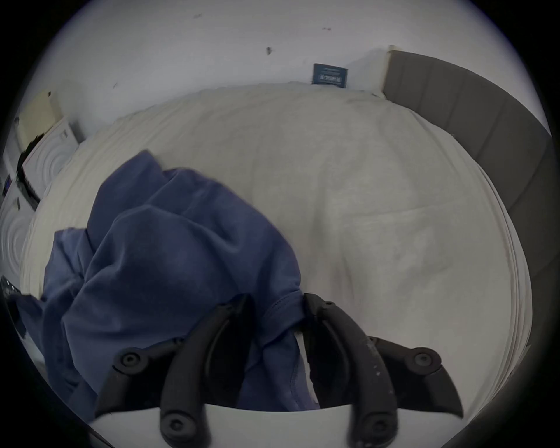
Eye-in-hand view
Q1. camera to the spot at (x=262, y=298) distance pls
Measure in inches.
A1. That's 4.1 in.

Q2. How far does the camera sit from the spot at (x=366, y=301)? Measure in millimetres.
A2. 103 mm from the camera.

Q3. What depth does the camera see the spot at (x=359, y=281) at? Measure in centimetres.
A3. About 11.1 cm from the camera.

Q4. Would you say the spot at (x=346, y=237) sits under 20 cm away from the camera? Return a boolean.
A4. True

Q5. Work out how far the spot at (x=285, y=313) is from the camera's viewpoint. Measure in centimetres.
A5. Around 8.9 cm.

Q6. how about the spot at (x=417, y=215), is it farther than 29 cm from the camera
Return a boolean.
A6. False

